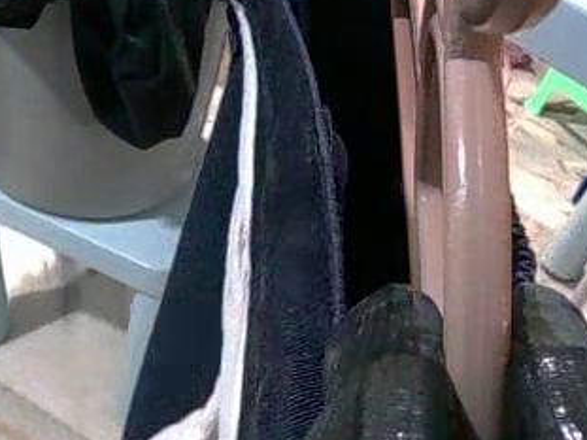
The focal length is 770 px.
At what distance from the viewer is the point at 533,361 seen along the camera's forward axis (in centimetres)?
6.8

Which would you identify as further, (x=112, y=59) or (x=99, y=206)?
(x=99, y=206)

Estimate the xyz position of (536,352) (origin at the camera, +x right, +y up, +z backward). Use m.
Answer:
(0.023, -0.012, -0.069)

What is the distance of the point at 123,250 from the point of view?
0.866m

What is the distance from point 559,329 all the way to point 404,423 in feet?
0.066

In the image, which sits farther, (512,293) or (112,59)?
(112,59)

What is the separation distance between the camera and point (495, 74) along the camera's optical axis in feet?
0.276

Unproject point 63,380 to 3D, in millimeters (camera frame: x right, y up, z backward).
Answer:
(-301, -214, -1057)

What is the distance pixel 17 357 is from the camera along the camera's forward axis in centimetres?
107.1

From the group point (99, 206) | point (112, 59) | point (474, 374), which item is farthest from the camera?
point (99, 206)

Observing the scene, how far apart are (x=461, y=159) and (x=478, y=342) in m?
0.020

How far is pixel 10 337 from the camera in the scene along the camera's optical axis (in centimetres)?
109.2

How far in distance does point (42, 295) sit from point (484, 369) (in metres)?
1.147

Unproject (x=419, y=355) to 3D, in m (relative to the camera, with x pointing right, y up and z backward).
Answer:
(0.012, -0.013, -0.071)

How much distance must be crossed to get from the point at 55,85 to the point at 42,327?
0.475 meters

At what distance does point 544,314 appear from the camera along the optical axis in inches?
2.96

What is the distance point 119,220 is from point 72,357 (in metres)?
0.287

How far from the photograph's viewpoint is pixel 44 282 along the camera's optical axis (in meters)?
1.170

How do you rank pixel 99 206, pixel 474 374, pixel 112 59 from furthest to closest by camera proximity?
1. pixel 99 206
2. pixel 112 59
3. pixel 474 374

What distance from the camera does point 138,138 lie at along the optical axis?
2.351 ft

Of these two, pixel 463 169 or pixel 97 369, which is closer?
pixel 463 169

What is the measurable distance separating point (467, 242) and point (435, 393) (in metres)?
0.017

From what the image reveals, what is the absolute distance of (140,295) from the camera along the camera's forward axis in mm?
894
